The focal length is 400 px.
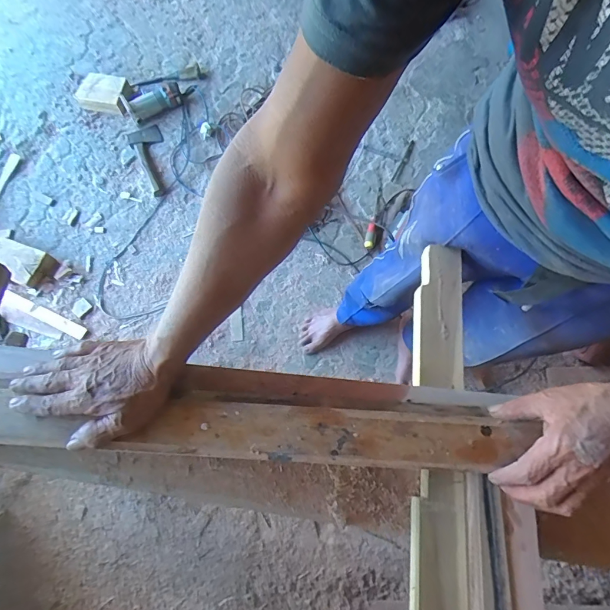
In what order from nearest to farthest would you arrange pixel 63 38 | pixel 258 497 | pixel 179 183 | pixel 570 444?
pixel 570 444, pixel 258 497, pixel 179 183, pixel 63 38

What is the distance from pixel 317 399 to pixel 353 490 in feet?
0.40

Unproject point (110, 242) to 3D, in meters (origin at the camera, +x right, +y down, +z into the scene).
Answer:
(-0.638, -0.204, 1.307)

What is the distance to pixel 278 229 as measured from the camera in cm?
32.3

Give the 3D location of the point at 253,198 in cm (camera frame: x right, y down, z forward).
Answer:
(-4.0, -8.3, 31.1)

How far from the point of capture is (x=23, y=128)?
1.40 metres

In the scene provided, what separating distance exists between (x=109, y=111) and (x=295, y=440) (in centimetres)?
145.9

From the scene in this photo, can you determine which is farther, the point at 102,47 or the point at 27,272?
the point at 102,47

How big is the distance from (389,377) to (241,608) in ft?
2.31

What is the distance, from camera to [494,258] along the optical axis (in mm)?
474

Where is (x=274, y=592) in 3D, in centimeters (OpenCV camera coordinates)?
(-7.5, 71.3, 98.7)

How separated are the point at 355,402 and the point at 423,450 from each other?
3.34 inches

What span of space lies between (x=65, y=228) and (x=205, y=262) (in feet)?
4.01

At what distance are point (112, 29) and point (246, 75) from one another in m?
0.54

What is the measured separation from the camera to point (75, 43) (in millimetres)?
1493

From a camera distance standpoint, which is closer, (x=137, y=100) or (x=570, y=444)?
(x=570, y=444)

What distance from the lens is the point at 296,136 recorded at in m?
0.26

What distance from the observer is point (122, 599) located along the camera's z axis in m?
1.00

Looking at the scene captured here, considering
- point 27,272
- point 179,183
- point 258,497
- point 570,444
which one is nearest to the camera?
point 570,444

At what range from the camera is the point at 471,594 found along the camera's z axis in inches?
15.59

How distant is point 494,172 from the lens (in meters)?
0.40

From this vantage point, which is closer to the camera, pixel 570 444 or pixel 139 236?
pixel 570 444

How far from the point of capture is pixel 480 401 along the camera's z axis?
449mm
